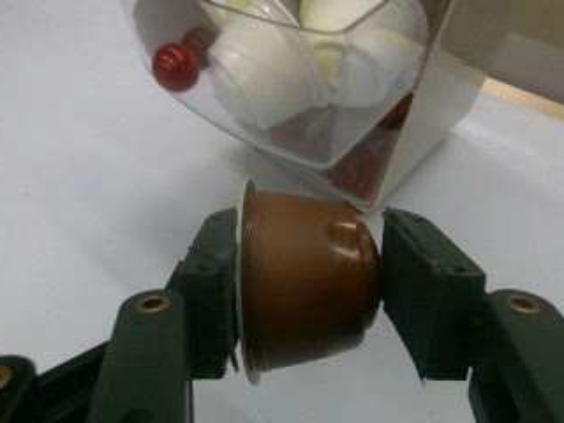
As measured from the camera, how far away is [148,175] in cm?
27.2

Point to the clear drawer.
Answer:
(302, 80)

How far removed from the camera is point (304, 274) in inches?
3.33

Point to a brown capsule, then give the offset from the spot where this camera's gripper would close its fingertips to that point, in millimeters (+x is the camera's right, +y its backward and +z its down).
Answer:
(305,275), offset (-2, 28, 6)

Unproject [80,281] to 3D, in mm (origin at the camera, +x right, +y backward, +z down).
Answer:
(-114, -214, 39)

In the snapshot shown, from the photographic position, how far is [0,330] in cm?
19.2

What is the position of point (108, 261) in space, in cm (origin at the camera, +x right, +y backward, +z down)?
(-10.2, -22.3, 3.0)

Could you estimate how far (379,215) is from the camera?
263 mm

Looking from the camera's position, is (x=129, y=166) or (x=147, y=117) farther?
(x=147, y=117)

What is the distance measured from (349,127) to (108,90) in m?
0.26

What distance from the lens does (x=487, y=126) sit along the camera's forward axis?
34.6 centimetres

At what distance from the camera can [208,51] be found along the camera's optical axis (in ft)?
0.46

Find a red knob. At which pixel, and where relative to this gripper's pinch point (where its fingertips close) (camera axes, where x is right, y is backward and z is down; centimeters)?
[173, 66], offset (-4.7, -2.5, -6.1)

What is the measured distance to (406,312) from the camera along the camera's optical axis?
85 mm

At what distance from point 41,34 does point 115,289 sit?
1.088ft

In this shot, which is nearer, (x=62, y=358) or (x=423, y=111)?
(x=62, y=358)

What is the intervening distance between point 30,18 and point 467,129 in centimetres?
46.8

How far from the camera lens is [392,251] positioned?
3.67 inches

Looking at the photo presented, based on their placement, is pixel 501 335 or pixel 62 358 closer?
pixel 501 335

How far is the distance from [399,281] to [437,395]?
0.442 ft
